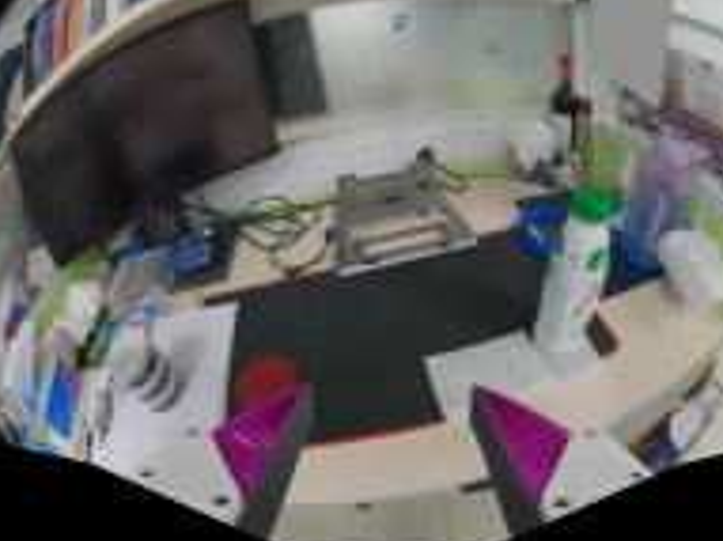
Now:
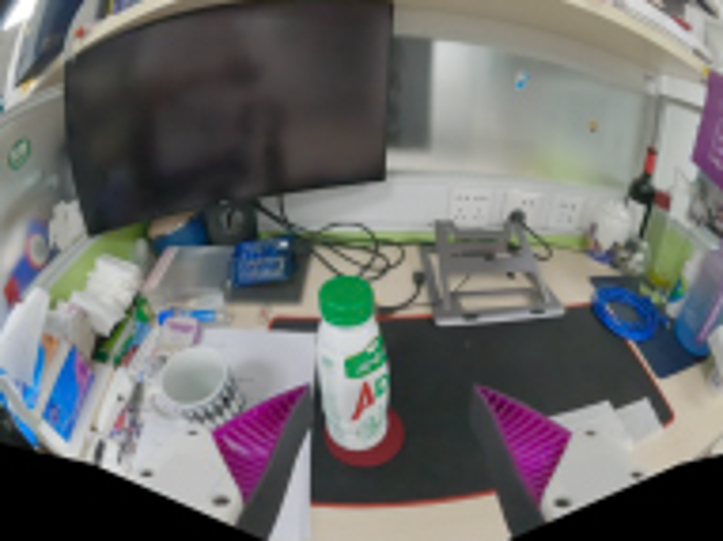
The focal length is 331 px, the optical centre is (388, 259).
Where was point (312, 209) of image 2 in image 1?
[231, 194]
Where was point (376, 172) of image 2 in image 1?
[272, 146]
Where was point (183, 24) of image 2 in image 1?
[84, 79]
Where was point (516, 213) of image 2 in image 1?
[425, 152]
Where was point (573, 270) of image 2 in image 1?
[496, 196]
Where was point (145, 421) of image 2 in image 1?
[116, 405]
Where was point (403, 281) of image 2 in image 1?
[315, 240]
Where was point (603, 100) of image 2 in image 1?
[499, 19]
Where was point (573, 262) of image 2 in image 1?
[497, 188]
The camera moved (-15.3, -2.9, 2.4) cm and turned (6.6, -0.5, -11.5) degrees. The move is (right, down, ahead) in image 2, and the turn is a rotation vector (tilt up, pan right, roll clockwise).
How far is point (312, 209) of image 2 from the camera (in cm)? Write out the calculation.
Match in image 1: (231, 194)
Lens distortion: too large to triangulate
Estimated depth ≈ 65.1 cm
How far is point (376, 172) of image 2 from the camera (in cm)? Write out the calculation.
Match in image 1: (272, 146)
Lens distortion: too large to triangulate
Estimated depth ≈ 56.1 cm
